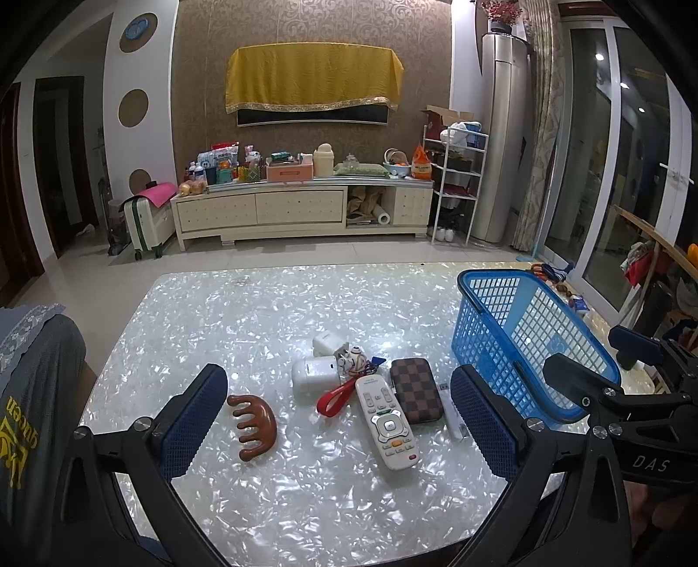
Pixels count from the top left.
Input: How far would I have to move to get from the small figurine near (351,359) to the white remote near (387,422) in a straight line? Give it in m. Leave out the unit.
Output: 0.106
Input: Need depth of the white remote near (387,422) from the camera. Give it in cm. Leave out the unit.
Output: 29.5
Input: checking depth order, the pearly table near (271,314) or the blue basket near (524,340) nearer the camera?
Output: blue basket
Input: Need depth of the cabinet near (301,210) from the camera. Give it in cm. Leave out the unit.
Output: 163.1
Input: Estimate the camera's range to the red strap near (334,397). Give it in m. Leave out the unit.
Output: 0.325
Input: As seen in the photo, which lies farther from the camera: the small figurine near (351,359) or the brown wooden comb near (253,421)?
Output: small figurine
